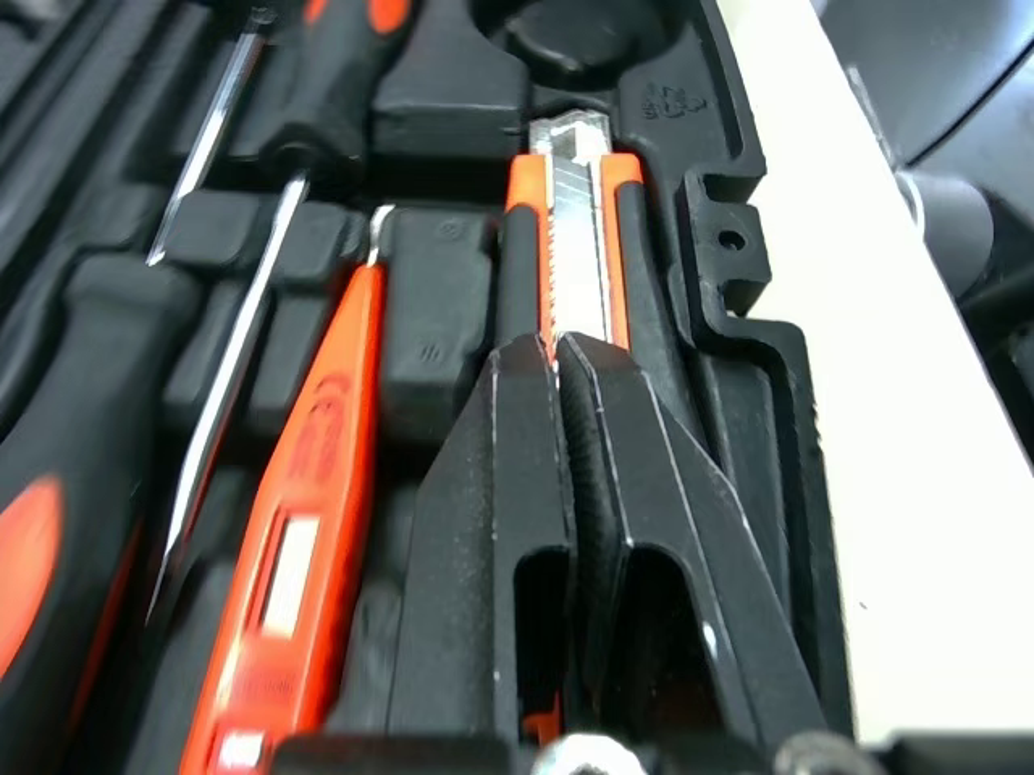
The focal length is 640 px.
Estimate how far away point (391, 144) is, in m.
0.14
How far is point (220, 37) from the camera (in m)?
0.16
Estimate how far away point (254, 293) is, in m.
0.12
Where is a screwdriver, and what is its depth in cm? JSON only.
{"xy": [278, 654], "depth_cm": 7.8}
